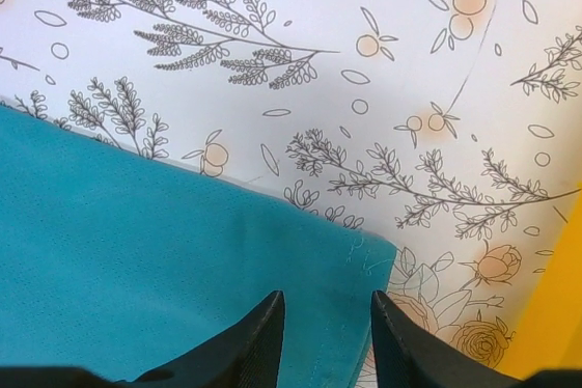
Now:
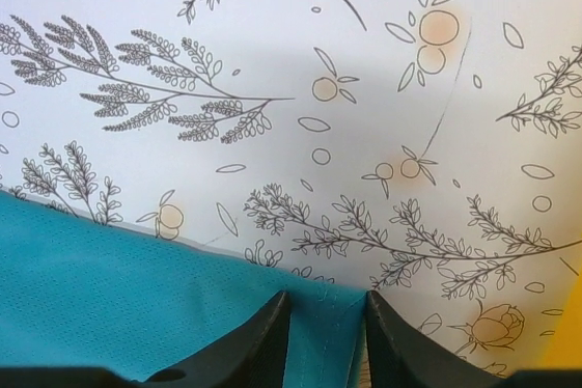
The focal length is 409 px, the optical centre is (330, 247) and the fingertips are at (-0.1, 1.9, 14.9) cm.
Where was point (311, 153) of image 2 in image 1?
[351, 103]
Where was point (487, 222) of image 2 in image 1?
[497, 173]
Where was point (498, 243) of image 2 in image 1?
[505, 191]
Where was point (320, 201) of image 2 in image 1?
[356, 147]
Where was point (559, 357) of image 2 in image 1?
[548, 293]
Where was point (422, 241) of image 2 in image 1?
[442, 187]
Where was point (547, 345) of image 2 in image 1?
[538, 282]
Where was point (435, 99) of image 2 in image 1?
[462, 62]
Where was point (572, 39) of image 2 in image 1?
[575, 19]
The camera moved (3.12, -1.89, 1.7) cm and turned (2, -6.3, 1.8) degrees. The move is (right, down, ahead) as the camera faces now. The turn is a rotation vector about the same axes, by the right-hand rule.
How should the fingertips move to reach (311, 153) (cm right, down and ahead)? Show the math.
Same point in image 1: (351, 103)
Lens distortion: small
Without the rotation = (351, 103) rotated by (-2, 6.3, -1.8) degrees = (392, 116)
Shift in x = 392 - 311 = 81 px
Pixels from centre = 392 - 330 = 62 px
Depth = (focal length * move right - pixels from centre * move ahead) / shift = (409 * 3.12 - 62 * 1.7) / 81 = (1276.08 - 105.4) / 81 = 1170.68 / 81 = 14.5 cm
Right of the camera = (x - centre x) * depth / focal length = (311 - 330) * 14.5 / 409 = -0.7 cm
Down from the camera = (y - centre y) * depth / focal length = (153 - 247) * 14.5 / 409 = -3.3 cm
From the fingertips = (right, down, depth) - fingertips = (-0.7, -3.3, 14.5) - (-0.1, 1.9, 14.9) = (-0.6, -5.2, -0.4) cm
Would the fingertips close on that exact spot? no
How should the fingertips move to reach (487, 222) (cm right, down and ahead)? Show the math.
Same point in image 1: (497, 173)
Lens distortion: small
Without the rotation = (497, 173) rotated by (-2, 6.3, -1.8) degrees = (549, 178)
Shift in x = 549 - 487 = 62 px
Pixels from centre = 549 - 330 = 219 px
Depth = (focal length * move right - pixels from centre * move ahead) / shift = (409 * 3.12 - 219 * 1.7) / 62 = (1276.08 - 372.3) / 62 = 903.78 / 62 = 14.6 cm
Right of the camera = (x - centre x) * depth / focal length = (487 - 330) * 14.6 / 409 = 5.6 cm
Down from the camera = (y - centre y) * depth / focal length = (222 - 247) * 14.6 / 409 = -0.9 cm
From the fingertips = (right, down, depth) - fingertips = (5.6, -0.9, 14.6) - (-0.1, 1.9, 14.9) = (5.7, -2.8, -0.3) cm
Would the fingertips close on that exact spot? no
